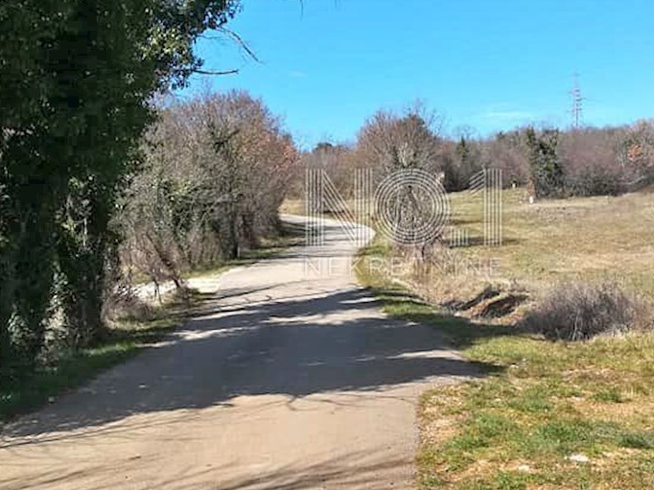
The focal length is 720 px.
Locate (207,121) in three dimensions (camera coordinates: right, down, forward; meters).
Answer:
(-5.00, -5.27, 31.18)

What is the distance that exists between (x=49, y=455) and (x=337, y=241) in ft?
110

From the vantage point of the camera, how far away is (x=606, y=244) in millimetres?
37582

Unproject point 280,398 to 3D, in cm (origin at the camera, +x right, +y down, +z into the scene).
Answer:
(-52, 177, 852)

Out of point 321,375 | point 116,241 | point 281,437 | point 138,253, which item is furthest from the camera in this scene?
point 138,253

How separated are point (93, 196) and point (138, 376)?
14.2ft

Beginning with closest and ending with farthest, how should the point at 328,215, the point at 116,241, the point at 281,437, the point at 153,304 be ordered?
1. the point at 281,437
2. the point at 116,241
3. the point at 153,304
4. the point at 328,215

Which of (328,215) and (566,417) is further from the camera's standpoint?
(328,215)

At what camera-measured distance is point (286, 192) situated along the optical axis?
158 feet

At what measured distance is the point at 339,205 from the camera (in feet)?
169

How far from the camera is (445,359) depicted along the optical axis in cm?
1063

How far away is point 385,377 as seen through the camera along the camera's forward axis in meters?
9.49

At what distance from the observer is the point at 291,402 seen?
27.3ft

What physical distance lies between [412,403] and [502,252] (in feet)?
89.9

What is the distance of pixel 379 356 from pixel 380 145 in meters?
17.4

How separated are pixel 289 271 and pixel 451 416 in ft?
62.6

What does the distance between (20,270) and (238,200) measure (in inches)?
925

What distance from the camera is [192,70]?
54.5 feet

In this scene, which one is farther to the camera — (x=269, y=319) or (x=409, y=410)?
(x=269, y=319)

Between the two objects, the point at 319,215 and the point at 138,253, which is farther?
the point at 319,215

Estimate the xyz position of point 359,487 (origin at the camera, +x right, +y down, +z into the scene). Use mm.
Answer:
(256, 1848, 5562)

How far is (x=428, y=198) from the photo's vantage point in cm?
2409

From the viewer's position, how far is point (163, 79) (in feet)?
52.6
